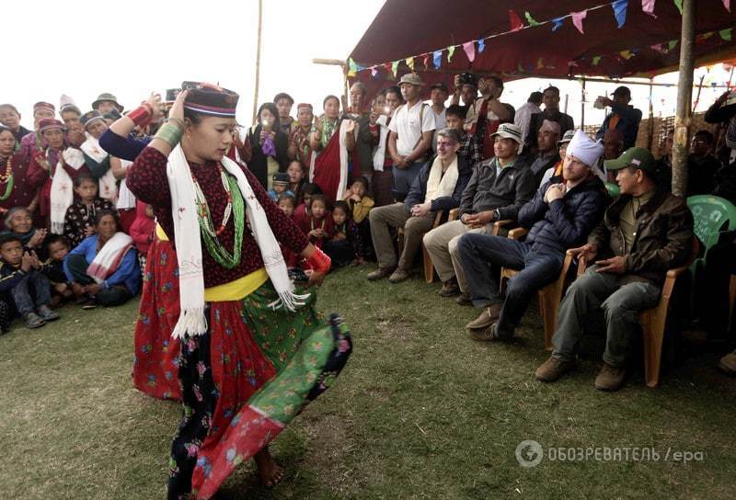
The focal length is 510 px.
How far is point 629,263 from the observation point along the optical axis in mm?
2998

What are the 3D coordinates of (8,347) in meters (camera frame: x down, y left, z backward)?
(0.80, 2.95, -4.16)

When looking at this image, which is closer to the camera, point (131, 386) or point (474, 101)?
point (131, 386)

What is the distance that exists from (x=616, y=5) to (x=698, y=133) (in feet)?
6.68

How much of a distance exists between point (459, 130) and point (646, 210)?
2.59m

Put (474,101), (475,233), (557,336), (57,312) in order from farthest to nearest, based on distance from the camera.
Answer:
(474,101) > (57,312) > (475,233) > (557,336)

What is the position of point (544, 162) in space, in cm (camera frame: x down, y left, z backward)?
(-78, -157, -452)

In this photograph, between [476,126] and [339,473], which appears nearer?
[339,473]

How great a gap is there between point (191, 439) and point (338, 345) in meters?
0.67

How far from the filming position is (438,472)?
2256 millimetres

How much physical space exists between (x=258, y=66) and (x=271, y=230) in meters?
6.48

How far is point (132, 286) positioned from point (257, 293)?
3.66m

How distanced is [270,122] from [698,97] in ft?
24.8

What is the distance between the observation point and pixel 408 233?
195 inches

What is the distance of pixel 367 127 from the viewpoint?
5.97 m

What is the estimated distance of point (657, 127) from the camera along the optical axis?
33.1 feet

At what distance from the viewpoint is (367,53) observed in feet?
26.2

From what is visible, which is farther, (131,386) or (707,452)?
(131,386)

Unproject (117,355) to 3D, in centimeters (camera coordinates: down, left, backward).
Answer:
(78, 187, -378)

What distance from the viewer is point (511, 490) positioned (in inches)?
83.7

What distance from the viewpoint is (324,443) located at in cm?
253

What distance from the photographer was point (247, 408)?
1866mm

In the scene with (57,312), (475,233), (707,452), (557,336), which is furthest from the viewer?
(57,312)
